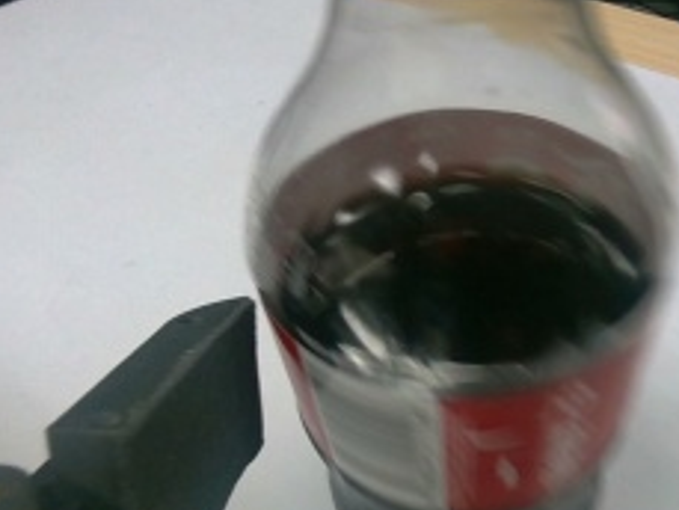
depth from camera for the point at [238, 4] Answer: The point at [238, 4] lies at roughly 16 inches from the camera.
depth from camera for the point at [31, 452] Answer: The point at [31, 452] lies at roughly 8 inches from the camera.
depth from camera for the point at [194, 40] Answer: The point at [194, 40] lies at roughly 15 inches from the camera.
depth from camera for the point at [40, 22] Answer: The point at [40, 22] lies at roughly 17 inches from the camera.
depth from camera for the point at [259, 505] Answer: The point at [259, 505] lies at roughly 7 inches from the camera.
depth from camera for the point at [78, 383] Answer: The point at [78, 383] lies at roughly 8 inches from the camera.
